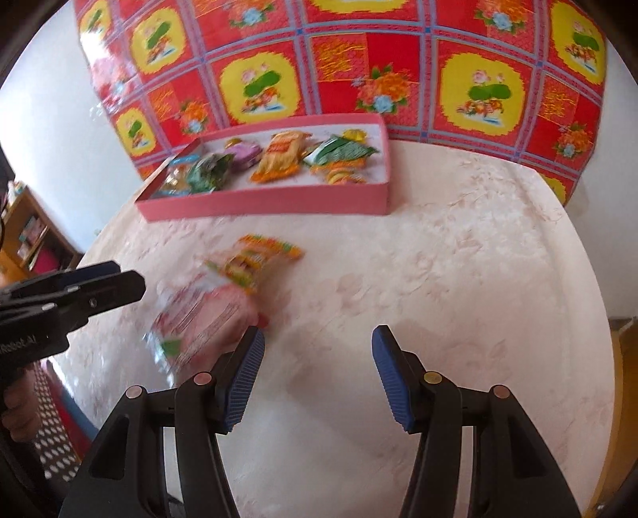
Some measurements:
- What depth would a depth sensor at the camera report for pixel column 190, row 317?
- around 12.5 cm
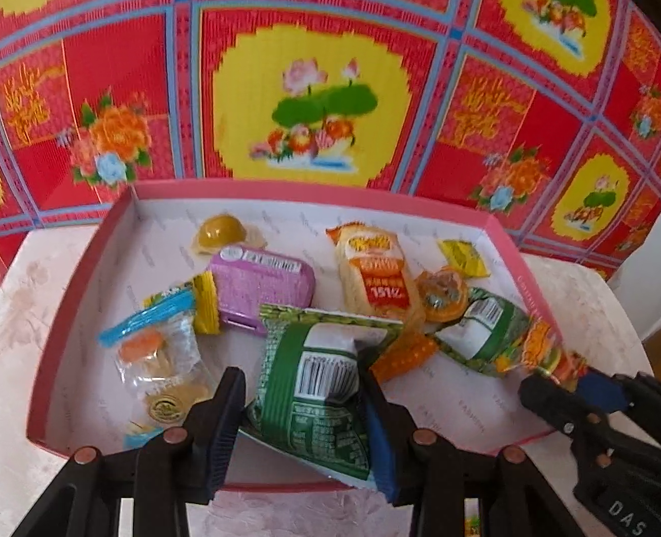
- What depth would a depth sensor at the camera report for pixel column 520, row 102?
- around 16.2 cm
